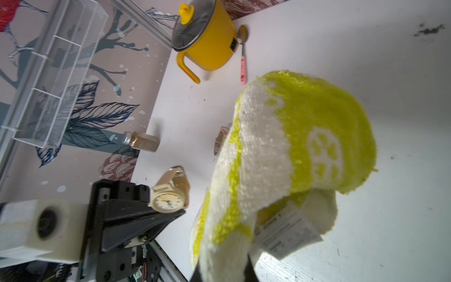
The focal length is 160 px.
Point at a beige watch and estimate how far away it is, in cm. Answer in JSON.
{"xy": [169, 193], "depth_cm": 15.5}
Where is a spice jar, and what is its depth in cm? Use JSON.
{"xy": [141, 141], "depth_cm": 56.8}
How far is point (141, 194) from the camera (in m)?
0.22
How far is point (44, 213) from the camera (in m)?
0.11
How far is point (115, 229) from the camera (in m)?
0.16
